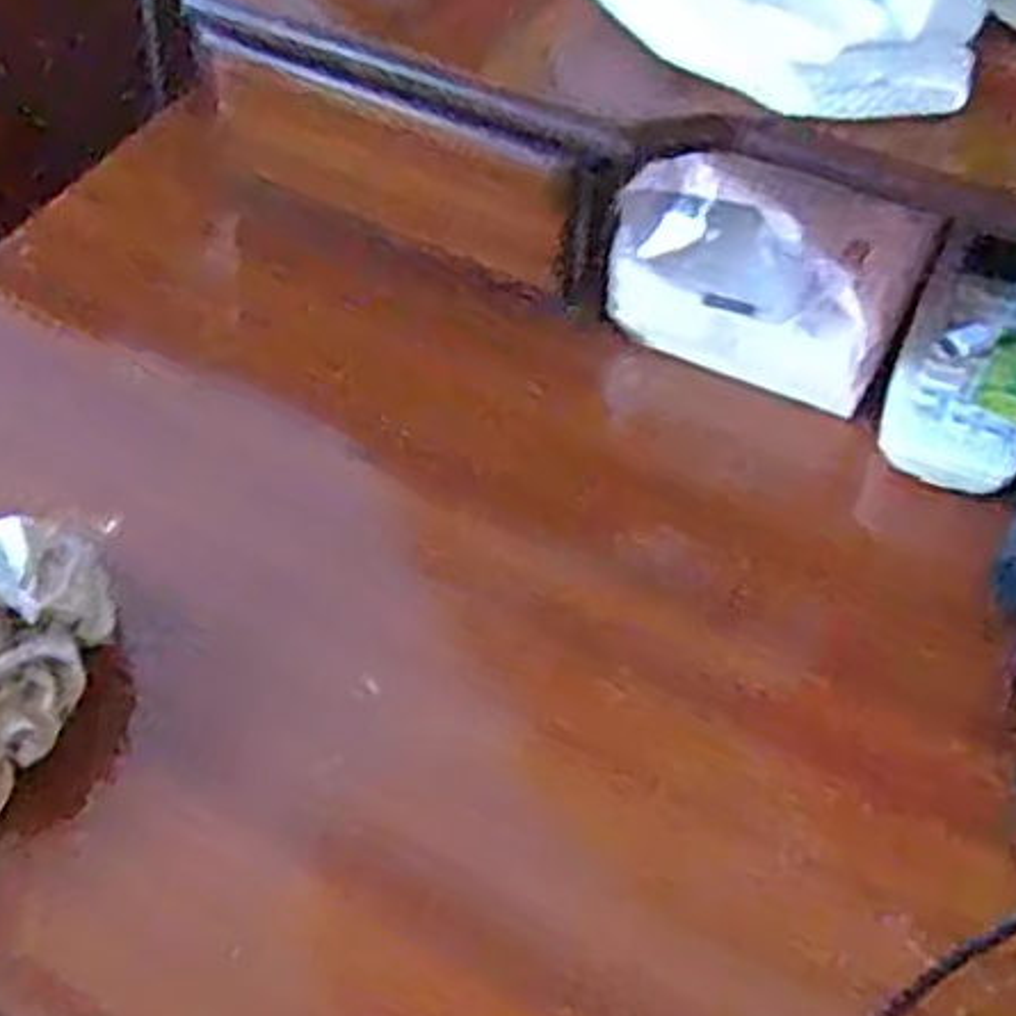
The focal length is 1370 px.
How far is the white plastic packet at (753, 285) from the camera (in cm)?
49.6
